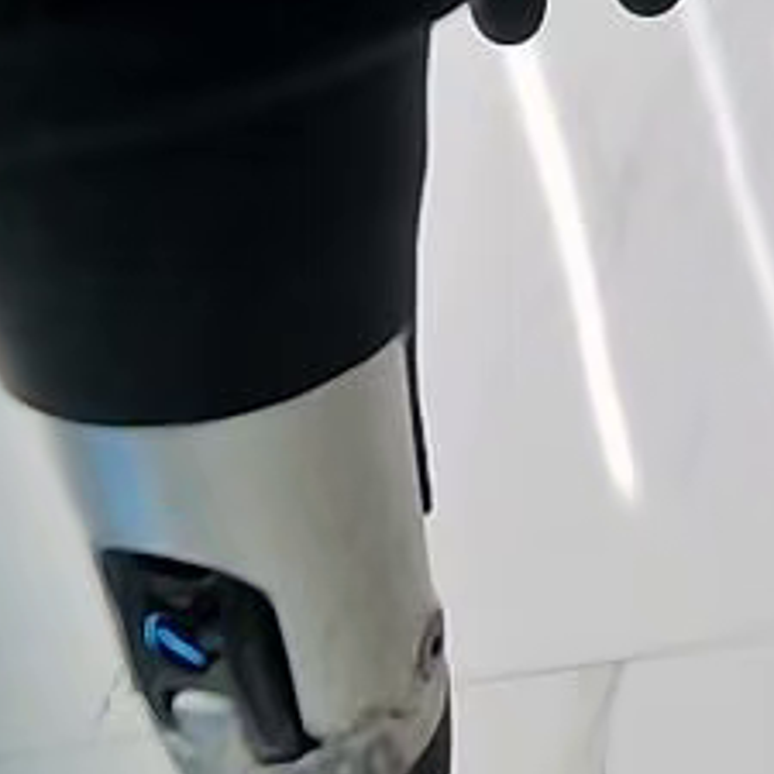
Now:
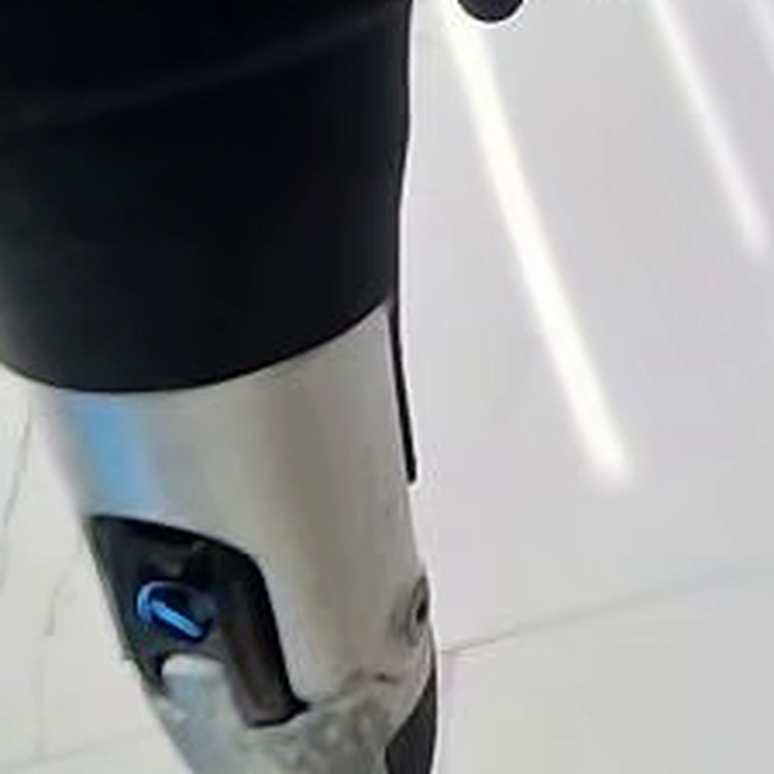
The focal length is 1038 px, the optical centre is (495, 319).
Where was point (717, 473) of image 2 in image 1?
out of view
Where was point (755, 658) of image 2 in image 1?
out of view
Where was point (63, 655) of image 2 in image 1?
hidden
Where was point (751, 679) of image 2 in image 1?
out of view
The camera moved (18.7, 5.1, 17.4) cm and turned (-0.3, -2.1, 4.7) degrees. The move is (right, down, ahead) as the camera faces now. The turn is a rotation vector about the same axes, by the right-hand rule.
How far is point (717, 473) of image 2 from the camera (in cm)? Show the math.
In image 1: out of view, so can't triangulate
Depth by eye ≈ 59.7 cm
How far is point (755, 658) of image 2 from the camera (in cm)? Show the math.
In image 1: out of view, so can't triangulate
Depth by eye ≈ 58.7 cm
